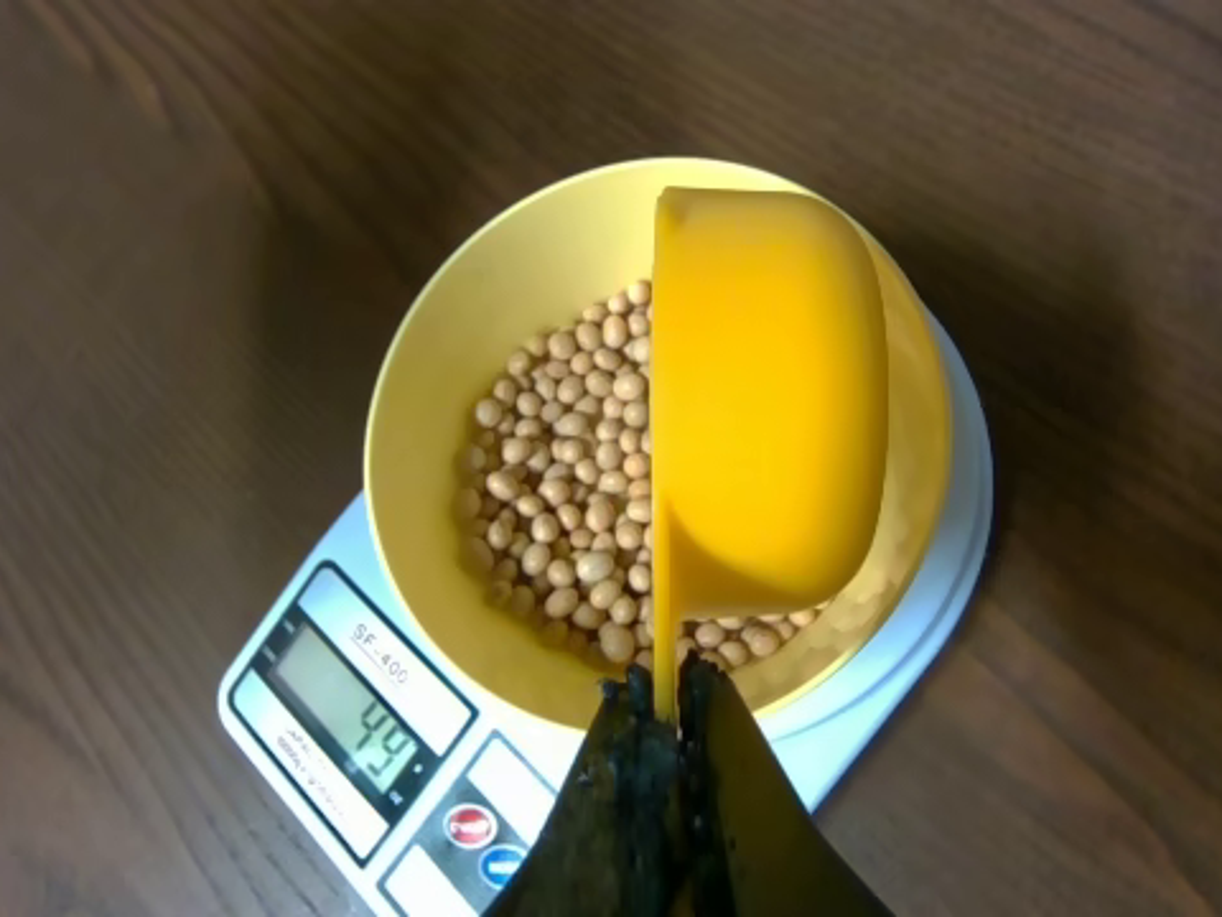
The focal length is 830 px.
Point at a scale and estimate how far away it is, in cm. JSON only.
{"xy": [350, 714], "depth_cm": 23.4}
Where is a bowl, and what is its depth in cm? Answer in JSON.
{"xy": [413, 419], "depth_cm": 18.7}
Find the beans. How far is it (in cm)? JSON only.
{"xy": [566, 459], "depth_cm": 20.1}
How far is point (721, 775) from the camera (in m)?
0.071
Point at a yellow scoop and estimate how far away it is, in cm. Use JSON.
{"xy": [770, 436], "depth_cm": 9.9}
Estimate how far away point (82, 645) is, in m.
0.284
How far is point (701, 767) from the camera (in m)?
0.073
